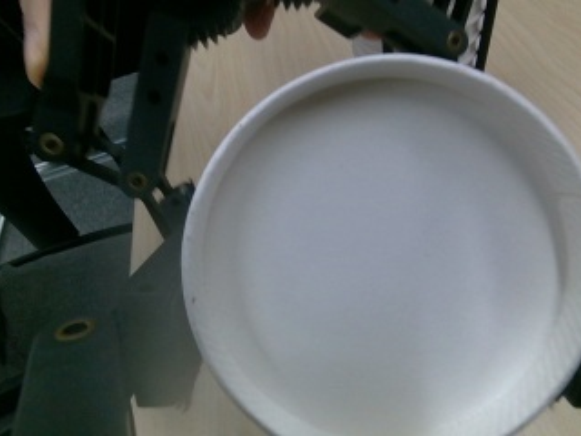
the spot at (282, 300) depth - 7.5cm
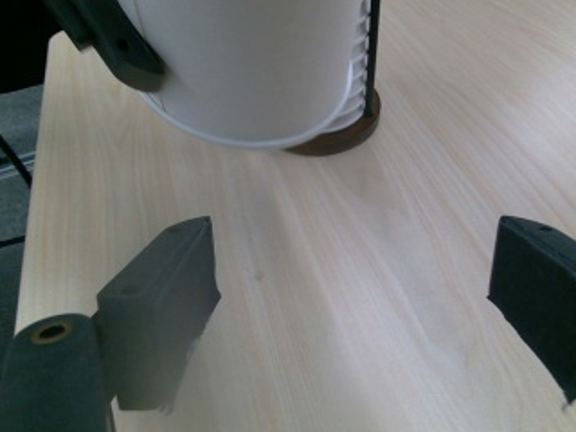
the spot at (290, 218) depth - 28.0cm
